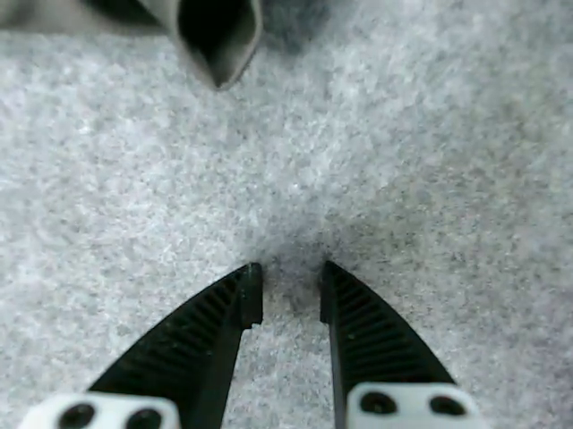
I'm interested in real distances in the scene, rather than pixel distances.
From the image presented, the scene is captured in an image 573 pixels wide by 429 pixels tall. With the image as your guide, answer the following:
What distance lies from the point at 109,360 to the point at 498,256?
0.127 metres

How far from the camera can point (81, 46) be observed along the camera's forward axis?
0.330ft

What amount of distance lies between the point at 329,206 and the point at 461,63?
4.9 centimetres

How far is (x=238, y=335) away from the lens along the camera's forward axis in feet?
0.358

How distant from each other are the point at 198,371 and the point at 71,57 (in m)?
0.081

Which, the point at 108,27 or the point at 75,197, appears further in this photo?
the point at 75,197

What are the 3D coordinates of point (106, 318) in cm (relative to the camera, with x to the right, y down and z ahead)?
(-5.4, 3.5, 12.9)

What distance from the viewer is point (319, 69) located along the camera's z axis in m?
0.102

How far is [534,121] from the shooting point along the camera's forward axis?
106mm

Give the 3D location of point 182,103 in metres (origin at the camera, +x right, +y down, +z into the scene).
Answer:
(-0.024, -0.027, 0.105)

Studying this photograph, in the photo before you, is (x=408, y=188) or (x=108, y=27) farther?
(x=408, y=188)

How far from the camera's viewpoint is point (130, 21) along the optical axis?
9.3cm

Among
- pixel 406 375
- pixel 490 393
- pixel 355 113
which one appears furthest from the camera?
pixel 490 393

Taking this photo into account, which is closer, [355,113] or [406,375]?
[406,375]

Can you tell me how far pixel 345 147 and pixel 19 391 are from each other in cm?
13.8

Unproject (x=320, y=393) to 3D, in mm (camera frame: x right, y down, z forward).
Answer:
(15, 63, 139)

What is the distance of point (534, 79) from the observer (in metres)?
0.103

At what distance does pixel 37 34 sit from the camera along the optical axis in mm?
100

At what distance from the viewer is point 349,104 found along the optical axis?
105mm

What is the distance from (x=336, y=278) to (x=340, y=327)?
0.021 m

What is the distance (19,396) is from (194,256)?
0.281ft

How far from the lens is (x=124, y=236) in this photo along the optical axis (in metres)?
0.119

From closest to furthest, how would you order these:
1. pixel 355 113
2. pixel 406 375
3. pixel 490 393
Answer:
pixel 406 375
pixel 355 113
pixel 490 393
